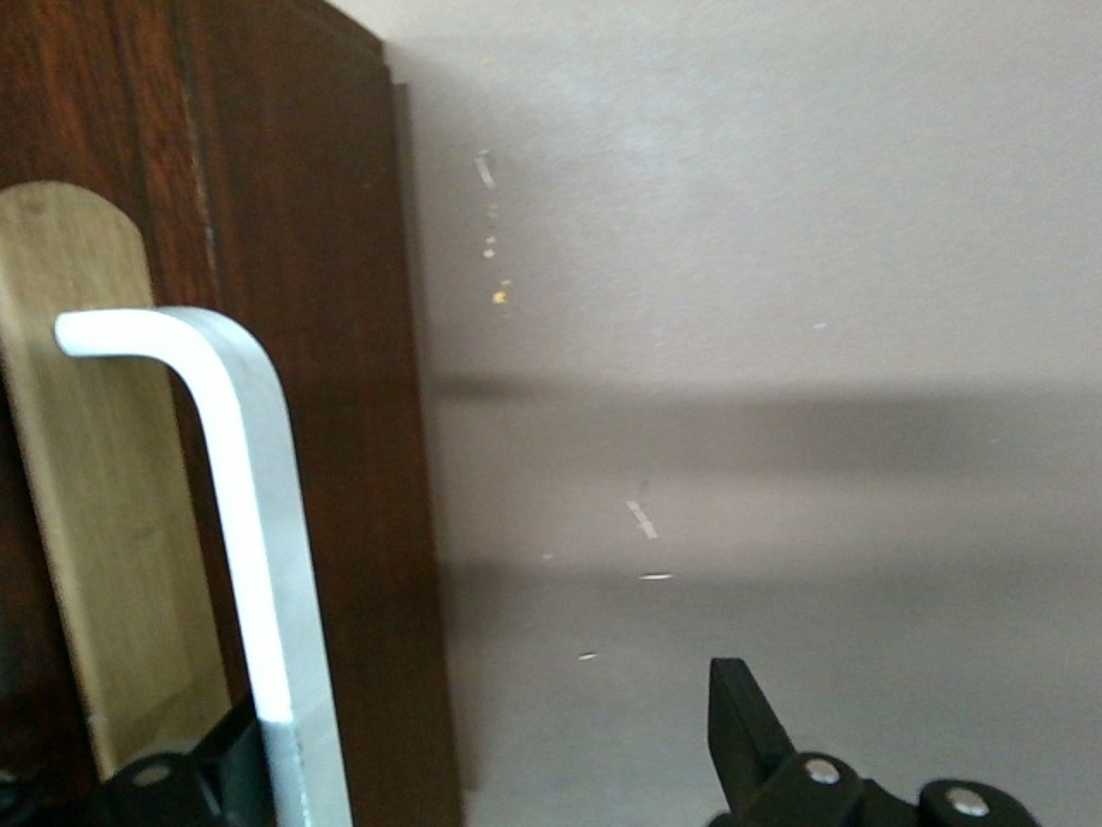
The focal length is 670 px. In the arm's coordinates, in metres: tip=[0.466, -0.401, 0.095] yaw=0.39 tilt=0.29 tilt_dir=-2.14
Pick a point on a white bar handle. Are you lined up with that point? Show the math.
White bar handle: pixel (224, 366)
Spot straight below the gripper: (593, 513)
Offset right in the picture ≈ -0.034 m
Offset up in the picture ≈ 0.083 m
Picture right, in the arm's axes = (cos(yaw), sin(yaw)) = (cos(0.39), sin(0.39)) = (0.925, 0.380)
Picture up, in the arm's axes = (-sin(yaw), cos(yaw)) = (-0.380, 0.925)
Move = offset right · picture right + offset up · picture up = -0.034 · (0.925, 0.380) + 0.083 · (-0.380, 0.925) = (-0.063, 0.064) m
New position = tip + move = (0.466, -0.401) + (-0.063, 0.064) = (0.403, -0.337) m
Distance to move = √((-0.063)² + 0.064²) = 0.090 m
Lined up (within 0.02 m)? 0.090 ≥ 0.02, so no
